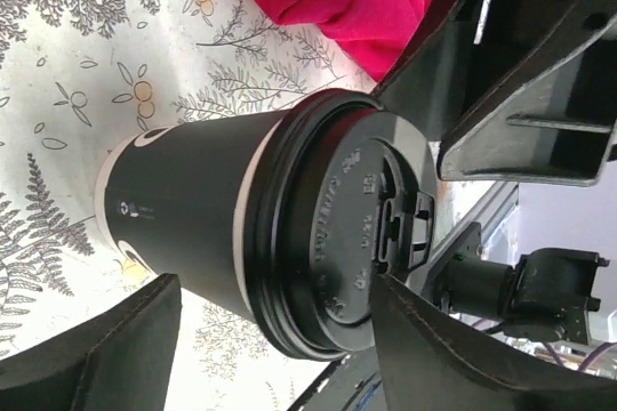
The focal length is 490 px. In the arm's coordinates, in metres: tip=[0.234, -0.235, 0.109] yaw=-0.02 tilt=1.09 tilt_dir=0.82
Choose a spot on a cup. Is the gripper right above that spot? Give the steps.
Cup: at (191, 212)
Spot straight below the gripper: (277, 278)
Error right in the image: about -0.010 m
Error up in the image: about 0.019 m
Image right, in the arm's axes = (cos(yaw), sin(yaw)) = (cos(-0.02), sin(-0.02)) = (1.000, -0.020)
Image up, in the arm's axes = (-sin(yaw), cos(yaw)) = (0.020, 1.000)
Move = error right * image right + error up * image up = -0.010 * (1.000, -0.020) + 0.019 * (0.020, 1.000) = (-0.010, 0.019) m
Target = tip + move = (0.234, -0.235) + (-0.010, 0.019) = (0.224, -0.216) m
Distance to move = sqrt((-0.010)^2 + 0.019^2) = 0.021 m
Lined up (within 0.02 m)? 0.021 >= 0.02, so no
